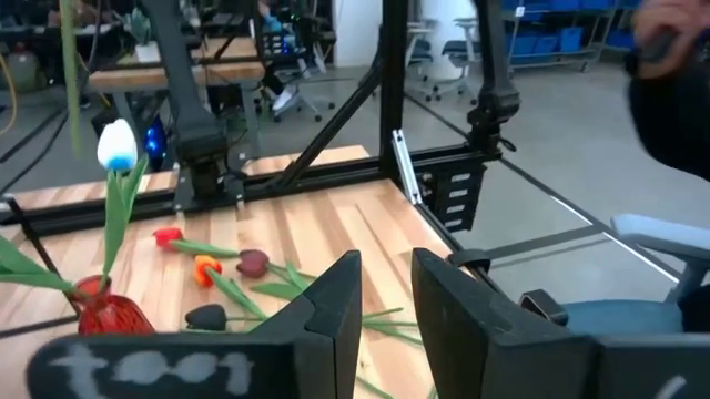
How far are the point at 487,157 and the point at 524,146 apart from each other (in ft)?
8.13

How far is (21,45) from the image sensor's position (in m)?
3.41

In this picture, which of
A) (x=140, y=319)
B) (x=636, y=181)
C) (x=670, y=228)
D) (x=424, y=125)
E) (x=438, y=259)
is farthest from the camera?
(x=424, y=125)

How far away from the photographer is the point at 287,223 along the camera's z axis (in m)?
0.64

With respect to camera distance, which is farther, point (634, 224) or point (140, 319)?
point (634, 224)

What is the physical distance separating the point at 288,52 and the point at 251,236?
6.190 ft

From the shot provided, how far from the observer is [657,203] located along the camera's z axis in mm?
2268

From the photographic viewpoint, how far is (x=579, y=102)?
4.00 meters

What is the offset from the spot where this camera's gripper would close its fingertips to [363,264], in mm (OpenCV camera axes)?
(-1, 74, 435)

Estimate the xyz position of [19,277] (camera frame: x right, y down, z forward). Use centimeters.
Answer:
(-29.1, 6.4, 30.6)

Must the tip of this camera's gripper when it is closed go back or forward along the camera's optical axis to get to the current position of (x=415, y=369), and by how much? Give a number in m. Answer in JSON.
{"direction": "forward", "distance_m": 0.285}

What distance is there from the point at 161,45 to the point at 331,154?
1.346 ft

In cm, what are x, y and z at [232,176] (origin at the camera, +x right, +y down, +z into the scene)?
(-24.5, -5.1, 70.5)

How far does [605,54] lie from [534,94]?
76.01 inches

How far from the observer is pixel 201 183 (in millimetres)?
653

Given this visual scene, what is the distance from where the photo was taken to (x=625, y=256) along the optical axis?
1.84 meters

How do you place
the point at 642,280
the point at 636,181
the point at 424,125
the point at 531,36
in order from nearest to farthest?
the point at 642,280
the point at 636,181
the point at 424,125
the point at 531,36

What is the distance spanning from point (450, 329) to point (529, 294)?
0.40m

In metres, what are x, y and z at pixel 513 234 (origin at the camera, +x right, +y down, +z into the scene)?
(0.882, 0.179, 2.027)

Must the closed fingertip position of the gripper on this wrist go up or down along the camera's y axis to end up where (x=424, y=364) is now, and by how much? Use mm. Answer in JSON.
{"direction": "down", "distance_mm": 162}

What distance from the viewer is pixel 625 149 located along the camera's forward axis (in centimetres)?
296.9

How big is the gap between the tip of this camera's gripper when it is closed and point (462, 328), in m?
0.04

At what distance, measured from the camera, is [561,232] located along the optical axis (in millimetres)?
2042

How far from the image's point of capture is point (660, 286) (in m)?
1.67

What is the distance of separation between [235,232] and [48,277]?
0.30 meters

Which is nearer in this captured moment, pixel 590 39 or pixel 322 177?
pixel 322 177

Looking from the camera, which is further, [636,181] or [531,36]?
[531,36]
